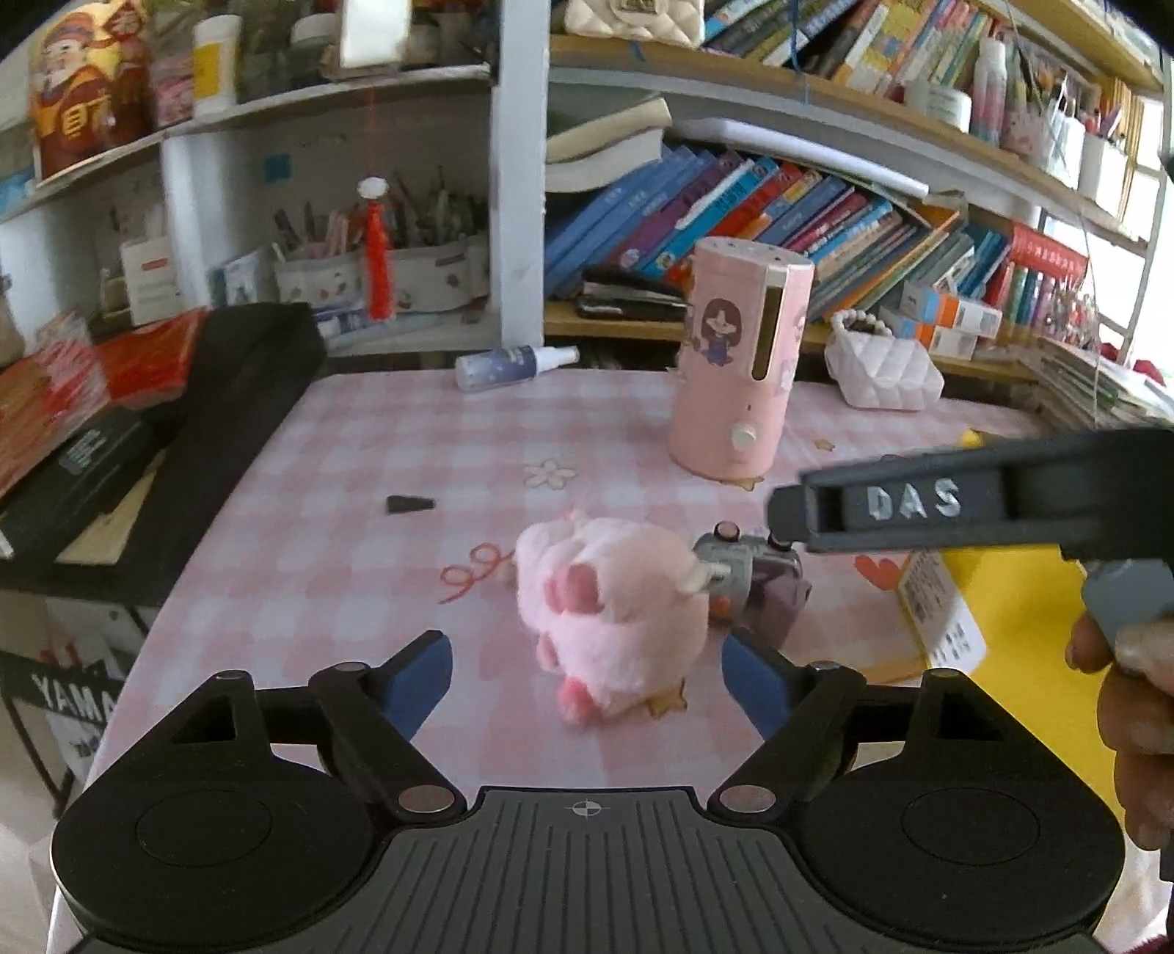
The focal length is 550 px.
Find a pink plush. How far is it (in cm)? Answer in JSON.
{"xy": [613, 597], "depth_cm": 20.1}
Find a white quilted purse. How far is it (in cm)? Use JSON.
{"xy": [878, 369], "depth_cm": 48.7}
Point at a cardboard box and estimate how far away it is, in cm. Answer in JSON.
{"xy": [148, 266], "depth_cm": 48.3}
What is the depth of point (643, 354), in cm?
57.9
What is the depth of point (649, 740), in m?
0.231
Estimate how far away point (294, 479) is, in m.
0.371
